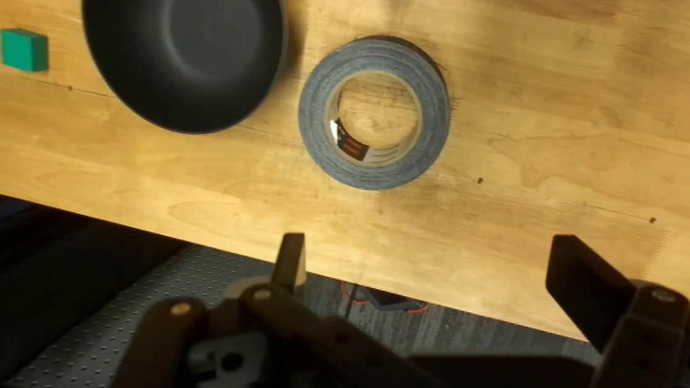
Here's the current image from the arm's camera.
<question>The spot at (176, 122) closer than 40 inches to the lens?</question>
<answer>Yes.</answer>
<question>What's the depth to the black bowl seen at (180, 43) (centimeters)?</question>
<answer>It's about 42.4 centimeters away.</answer>
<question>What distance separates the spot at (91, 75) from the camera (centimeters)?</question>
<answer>Close to 46.2 centimeters.</answer>
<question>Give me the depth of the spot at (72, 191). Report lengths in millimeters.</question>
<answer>About 523 millimeters from the camera.</answer>
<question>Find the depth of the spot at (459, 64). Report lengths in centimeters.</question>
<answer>It's 39.7 centimeters away.</answer>
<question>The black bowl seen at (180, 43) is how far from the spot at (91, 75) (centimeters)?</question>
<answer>Around 11.2 centimeters.</answer>
